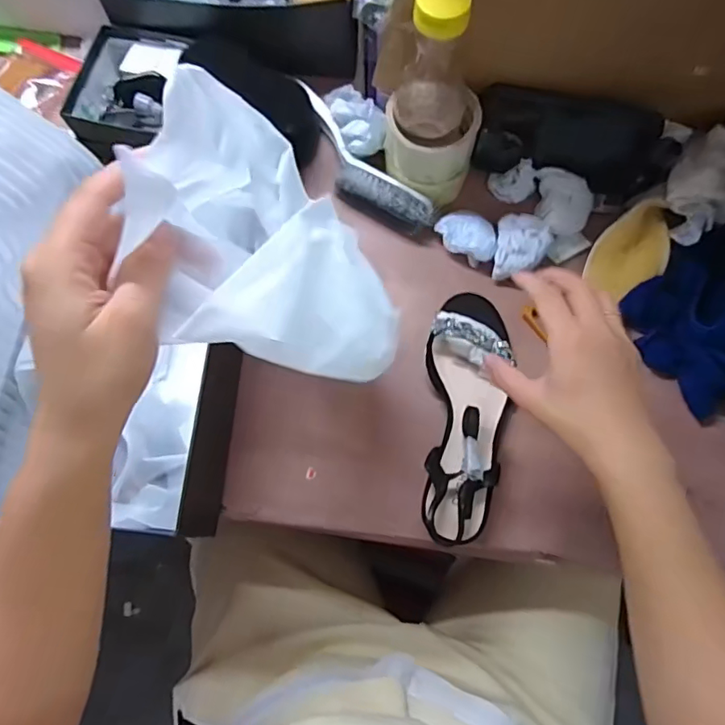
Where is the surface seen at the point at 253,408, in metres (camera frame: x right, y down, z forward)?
(-0.099, 0.041, 0.482)

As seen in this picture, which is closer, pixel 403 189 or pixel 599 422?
pixel 599 422

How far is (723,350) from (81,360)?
0.48 metres

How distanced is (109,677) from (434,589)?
0.80m

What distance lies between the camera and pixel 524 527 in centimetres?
46.1

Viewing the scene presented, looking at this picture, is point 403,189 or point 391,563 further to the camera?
point 391,563

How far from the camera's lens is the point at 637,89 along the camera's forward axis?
0.49m

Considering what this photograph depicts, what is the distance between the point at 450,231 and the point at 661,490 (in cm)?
29.6

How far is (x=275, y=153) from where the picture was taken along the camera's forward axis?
27.1cm

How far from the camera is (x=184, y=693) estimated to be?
51.3 centimetres

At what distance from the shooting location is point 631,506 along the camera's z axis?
12.68 inches

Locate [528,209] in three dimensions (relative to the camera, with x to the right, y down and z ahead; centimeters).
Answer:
(17.0, -15.6, 54.3)

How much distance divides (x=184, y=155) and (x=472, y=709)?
1.425 feet

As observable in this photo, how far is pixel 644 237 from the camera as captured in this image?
1.689ft

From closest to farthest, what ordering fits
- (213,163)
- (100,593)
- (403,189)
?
(213,163)
(100,593)
(403,189)

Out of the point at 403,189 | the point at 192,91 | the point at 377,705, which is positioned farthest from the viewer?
the point at 403,189

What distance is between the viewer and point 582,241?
52.3 cm

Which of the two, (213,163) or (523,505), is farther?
(523,505)

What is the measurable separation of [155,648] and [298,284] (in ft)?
3.52

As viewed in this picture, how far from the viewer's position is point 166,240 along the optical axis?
0.814 feet

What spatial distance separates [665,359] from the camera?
1.575 feet

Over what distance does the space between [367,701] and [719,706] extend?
0.22 metres

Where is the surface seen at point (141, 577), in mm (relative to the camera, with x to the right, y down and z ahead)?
(-437, 424, 1049)
